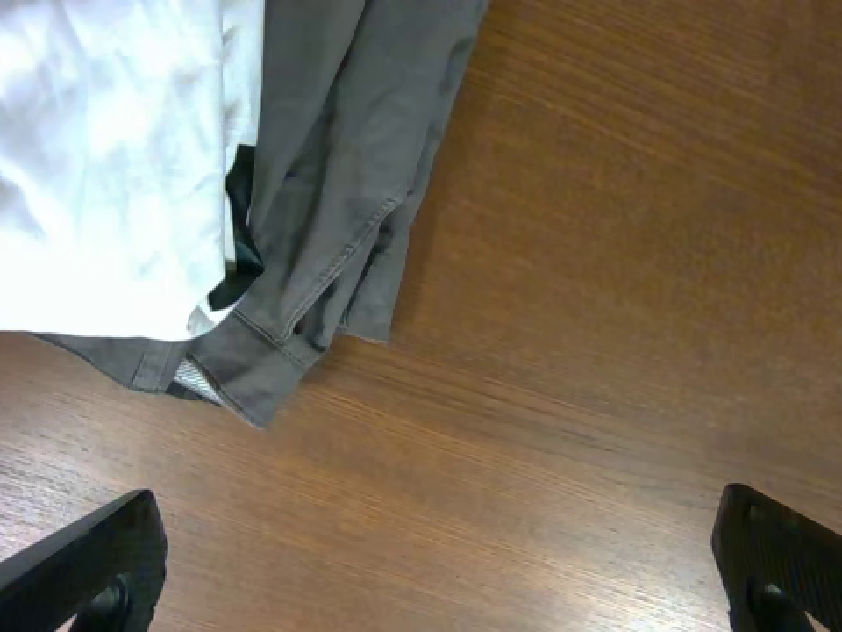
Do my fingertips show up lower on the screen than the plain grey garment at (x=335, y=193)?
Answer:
Yes.
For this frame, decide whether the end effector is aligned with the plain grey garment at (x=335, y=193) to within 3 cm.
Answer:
No.
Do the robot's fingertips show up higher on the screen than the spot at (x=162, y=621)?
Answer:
Yes.
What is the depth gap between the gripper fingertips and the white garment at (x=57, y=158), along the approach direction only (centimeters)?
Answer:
13.8
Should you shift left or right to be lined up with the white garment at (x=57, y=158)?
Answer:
left
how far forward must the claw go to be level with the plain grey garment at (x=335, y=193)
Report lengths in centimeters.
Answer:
17.7
